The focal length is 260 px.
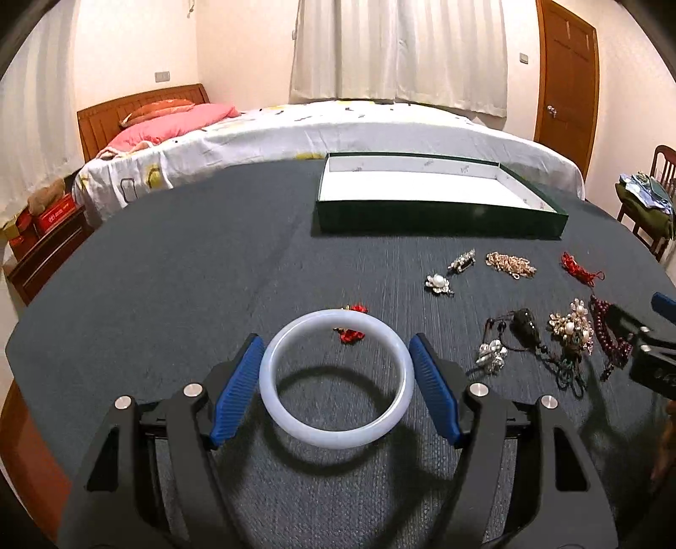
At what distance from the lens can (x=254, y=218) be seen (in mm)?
301

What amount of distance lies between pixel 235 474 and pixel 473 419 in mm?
114

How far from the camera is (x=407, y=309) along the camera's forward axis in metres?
0.182

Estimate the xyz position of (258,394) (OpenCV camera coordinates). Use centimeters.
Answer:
(-4.6, 7.0, 13.4)

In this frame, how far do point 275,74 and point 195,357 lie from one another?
86.92 inches

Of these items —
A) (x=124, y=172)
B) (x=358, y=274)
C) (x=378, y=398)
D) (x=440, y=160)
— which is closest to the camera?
(x=378, y=398)

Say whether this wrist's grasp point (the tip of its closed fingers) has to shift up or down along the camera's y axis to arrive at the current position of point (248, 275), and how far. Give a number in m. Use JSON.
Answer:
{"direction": "up", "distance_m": 0.033}

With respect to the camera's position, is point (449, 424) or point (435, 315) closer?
point (449, 424)

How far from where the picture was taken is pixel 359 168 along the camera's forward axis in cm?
41.6

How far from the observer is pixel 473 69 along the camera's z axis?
127.8 centimetres

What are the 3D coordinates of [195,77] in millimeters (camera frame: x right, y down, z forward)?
(-1242, -1716, 1536)

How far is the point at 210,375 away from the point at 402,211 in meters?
0.222

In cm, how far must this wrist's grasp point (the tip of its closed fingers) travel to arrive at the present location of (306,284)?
8.3

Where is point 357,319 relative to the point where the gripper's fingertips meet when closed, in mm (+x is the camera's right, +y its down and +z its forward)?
(10, -12, -6)

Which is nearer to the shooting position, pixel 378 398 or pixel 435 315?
pixel 378 398

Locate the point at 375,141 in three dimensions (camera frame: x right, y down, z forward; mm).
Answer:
(92, -321, 574)

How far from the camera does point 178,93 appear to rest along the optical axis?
1.368 m

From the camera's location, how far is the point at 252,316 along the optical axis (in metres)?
0.181

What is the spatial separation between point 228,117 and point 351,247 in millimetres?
1640

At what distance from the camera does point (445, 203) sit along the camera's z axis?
23.8 cm

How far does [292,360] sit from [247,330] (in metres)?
0.042

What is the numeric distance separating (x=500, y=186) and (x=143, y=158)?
1050 mm

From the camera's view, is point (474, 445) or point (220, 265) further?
point (220, 265)

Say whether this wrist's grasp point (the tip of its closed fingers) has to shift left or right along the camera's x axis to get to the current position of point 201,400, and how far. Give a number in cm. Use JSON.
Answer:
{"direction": "left", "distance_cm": 4.2}

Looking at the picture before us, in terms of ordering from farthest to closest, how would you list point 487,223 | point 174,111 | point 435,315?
point 174,111
point 487,223
point 435,315

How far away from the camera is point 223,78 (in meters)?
1.597

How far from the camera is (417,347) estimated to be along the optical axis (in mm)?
106
